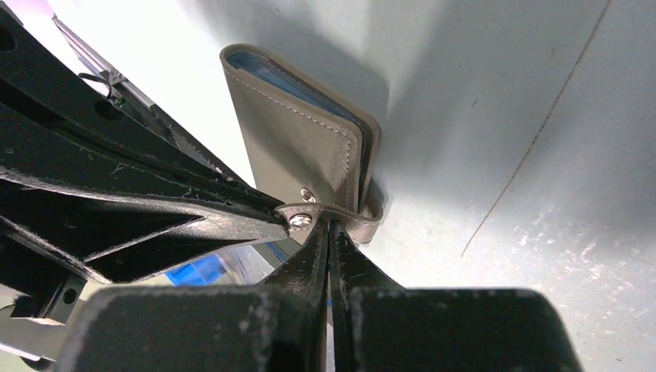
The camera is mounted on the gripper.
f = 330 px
* **the spot at pixel x=514, y=132 range from camera:** 8.0cm
* **the spot at pixel x=407, y=84 distance from viewpoint:** 9.6cm
* **distance camera to the spot at pixel x=543, y=57:** 6.7cm
* **the spot at pixel x=310, y=249 camera range:** 10.6cm
